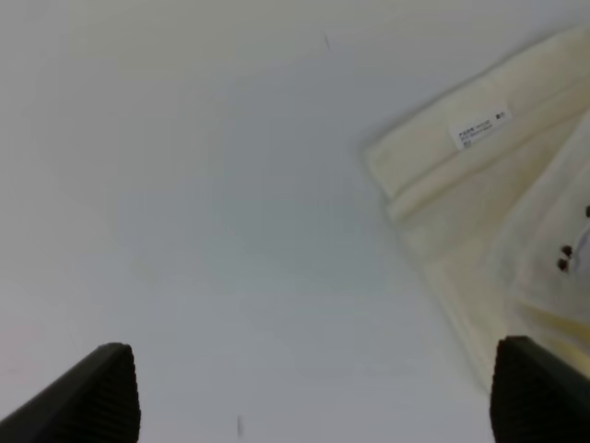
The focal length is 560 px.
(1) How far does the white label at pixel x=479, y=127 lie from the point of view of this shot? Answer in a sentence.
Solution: The estimated depth of the white label at pixel x=479, y=127 from the camera is 26.1 cm.
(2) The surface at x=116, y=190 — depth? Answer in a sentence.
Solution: Looking through the camera, the surface at x=116, y=190 is about 26.0 cm away.
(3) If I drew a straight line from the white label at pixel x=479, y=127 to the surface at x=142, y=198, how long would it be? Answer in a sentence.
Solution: Taking depth into account, the white label at pixel x=479, y=127 and the surface at x=142, y=198 are 16.0 cm apart.
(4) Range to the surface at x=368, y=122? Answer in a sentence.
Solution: The distance between the lens and the surface at x=368, y=122 is 25.8 cm.
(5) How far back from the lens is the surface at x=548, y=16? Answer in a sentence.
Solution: The distance between the camera and the surface at x=548, y=16 comes out to 25.2 cm.
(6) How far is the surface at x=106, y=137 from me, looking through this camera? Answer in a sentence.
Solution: The photo places the surface at x=106, y=137 at a depth of 25.7 cm.
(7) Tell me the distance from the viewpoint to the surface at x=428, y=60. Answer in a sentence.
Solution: The estimated depth of the surface at x=428, y=60 from the camera is 25.4 cm.
